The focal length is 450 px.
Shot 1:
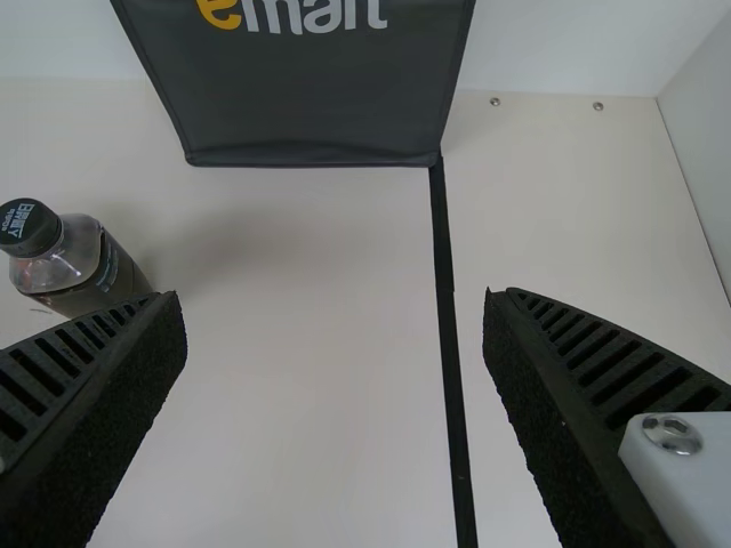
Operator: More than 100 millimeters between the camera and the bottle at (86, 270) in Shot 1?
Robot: yes
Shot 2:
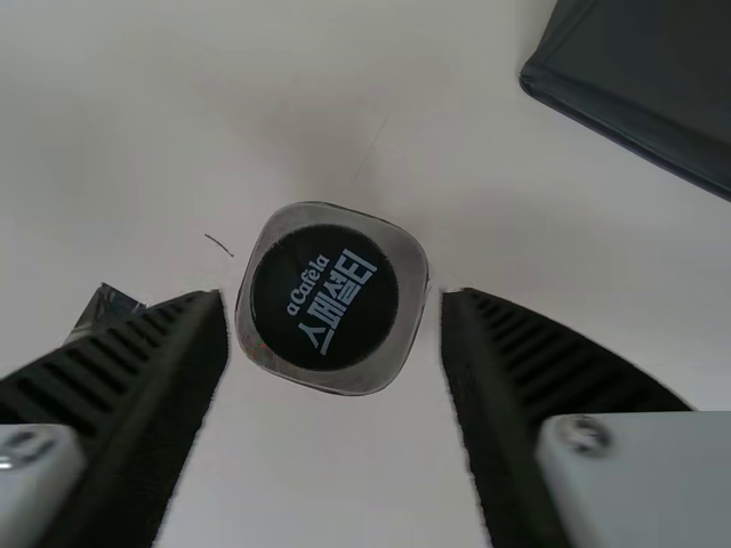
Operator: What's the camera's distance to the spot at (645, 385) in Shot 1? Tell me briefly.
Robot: Roughly 75 millimeters.
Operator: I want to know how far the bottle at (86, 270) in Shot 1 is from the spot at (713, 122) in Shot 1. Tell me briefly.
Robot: ~655 millimeters
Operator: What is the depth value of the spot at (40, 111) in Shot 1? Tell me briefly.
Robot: I'd estimate 552 millimeters.
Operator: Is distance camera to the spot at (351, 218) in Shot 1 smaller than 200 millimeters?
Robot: no
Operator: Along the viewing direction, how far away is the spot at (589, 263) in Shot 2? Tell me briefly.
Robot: Around 286 millimeters.
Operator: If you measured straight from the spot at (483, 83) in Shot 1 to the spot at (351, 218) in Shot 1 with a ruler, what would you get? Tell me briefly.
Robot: 270 millimeters or so.
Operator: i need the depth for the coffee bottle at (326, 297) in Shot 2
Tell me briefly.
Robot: 116 millimeters.
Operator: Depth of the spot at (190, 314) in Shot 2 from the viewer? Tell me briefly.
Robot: The camera is 104 millimeters from the spot at (190, 314) in Shot 2.
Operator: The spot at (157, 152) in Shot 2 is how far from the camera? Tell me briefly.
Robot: About 281 millimeters.
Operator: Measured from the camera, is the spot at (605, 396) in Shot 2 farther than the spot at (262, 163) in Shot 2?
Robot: no
